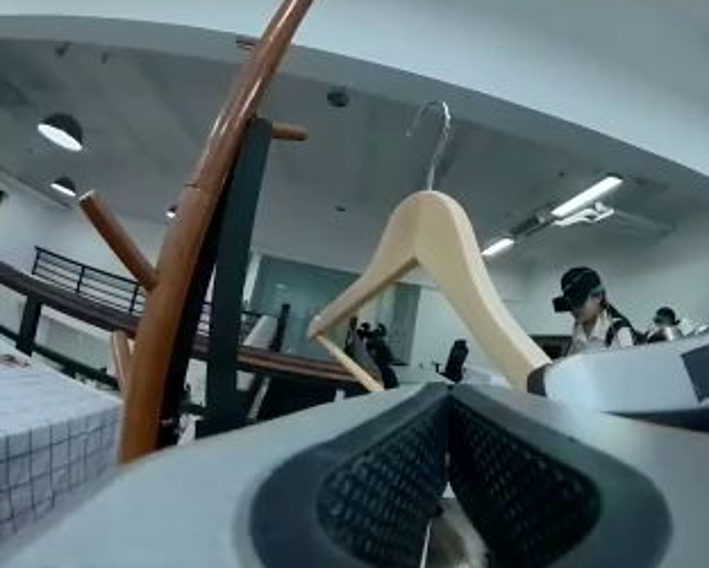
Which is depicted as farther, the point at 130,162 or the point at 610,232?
the point at 130,162

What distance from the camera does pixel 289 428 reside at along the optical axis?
8.8cm

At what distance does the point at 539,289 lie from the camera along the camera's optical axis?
16.372 feet

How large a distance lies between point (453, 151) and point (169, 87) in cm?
328.2

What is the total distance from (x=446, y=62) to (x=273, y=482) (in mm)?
1541

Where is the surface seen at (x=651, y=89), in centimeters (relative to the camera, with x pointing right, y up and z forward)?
(159.9, 104.2, 122.4)

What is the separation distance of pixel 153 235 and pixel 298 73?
514.5 centimetres

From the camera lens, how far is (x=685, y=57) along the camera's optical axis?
1249 mm

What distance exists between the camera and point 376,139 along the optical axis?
11.752 ft

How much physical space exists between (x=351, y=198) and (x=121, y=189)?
3.972 metres

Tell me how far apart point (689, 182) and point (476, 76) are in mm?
1370

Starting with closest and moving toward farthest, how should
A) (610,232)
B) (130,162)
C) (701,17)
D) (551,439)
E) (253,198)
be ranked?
(551,439) < (253,198) < (701,17) < (610,232) < (130,162)

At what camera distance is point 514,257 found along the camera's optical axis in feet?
16.801

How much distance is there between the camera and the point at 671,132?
1.181 metres

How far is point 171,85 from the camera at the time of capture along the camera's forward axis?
10.987ft

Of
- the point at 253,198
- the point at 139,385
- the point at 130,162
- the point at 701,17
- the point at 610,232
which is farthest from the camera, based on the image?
the point at 130,162

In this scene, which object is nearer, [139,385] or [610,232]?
[139,385]

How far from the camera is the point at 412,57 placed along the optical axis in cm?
120.4

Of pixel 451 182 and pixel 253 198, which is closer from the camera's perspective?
pixel 253 198

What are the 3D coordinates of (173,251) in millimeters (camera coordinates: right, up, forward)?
(-151, 23, 282)

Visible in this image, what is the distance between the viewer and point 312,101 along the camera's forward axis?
10.562 ft

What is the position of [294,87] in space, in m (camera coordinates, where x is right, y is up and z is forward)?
(-0.669, 1.893, 3.083)

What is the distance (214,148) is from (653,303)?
4.836 m
